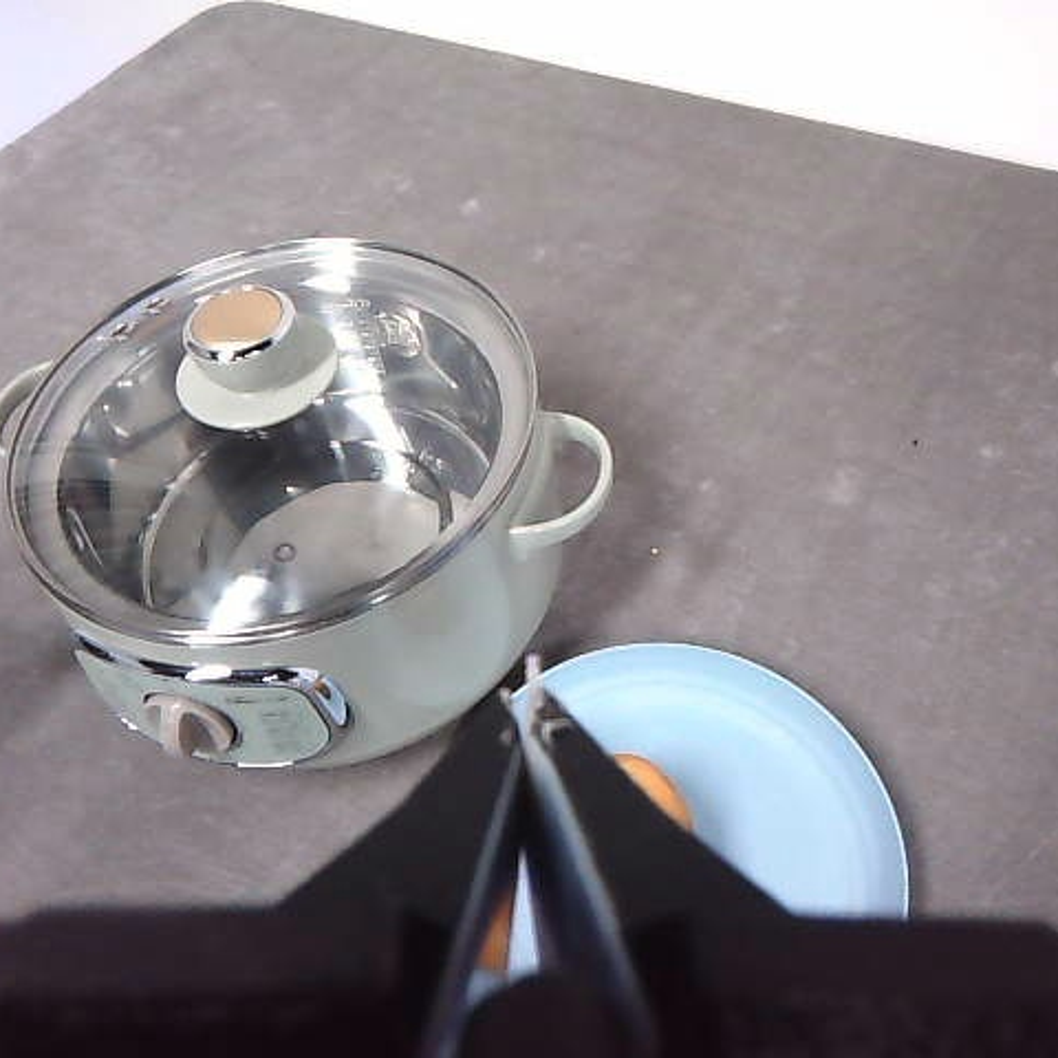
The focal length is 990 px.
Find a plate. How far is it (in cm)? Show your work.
Location: (774, 772)
Edge pixels: (626, 646), (906, 905)
Apparent size = sqrt((906 - 626)**2 + (905 - 646)**2) = 381 px
Real size ~ 16.3 cm
Depth = focal length * real size / apparent size = 990 * 16.3 / 381 = 42.4 cm
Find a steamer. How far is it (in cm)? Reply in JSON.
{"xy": [292, 508], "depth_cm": 56.8}
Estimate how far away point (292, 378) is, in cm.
41.1
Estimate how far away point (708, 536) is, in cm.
55.3
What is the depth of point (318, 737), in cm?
41.9
